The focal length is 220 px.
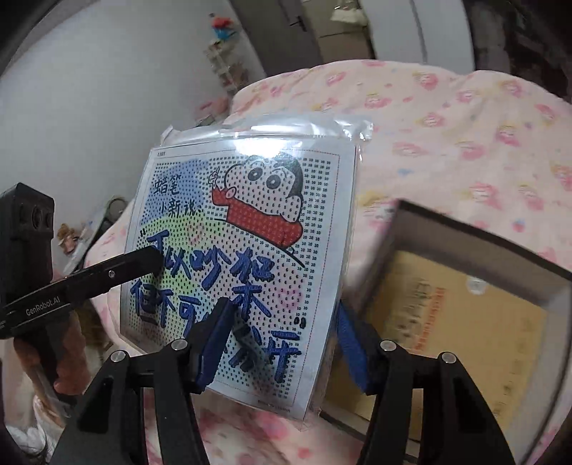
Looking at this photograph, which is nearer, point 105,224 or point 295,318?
point 295,318

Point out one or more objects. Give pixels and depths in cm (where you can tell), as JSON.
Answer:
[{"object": "white wall", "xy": [89, 89]}, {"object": "dark-rimmed open box", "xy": [465, 315], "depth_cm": 18.5}]

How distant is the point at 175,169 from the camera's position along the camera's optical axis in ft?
0.468

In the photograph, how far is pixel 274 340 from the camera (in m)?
0.107

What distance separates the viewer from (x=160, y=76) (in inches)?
54.91

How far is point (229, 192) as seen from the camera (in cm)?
12.6

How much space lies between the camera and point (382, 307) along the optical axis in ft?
0.776

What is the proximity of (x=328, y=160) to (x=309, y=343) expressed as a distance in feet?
0.315

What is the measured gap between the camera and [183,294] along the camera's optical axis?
127mm

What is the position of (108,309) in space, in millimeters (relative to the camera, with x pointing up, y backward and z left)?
(-154, -389, 417)

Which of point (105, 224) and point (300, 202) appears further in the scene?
point (105, 224)

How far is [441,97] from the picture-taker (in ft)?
1.403

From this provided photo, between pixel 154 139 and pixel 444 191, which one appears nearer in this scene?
pixel 444 191

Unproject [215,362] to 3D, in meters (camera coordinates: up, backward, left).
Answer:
(-0.046, -0.075, 0.026)

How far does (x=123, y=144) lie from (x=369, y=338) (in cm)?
220.6

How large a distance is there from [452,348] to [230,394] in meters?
0.231

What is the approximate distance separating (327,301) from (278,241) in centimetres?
3.9

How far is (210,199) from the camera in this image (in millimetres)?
129
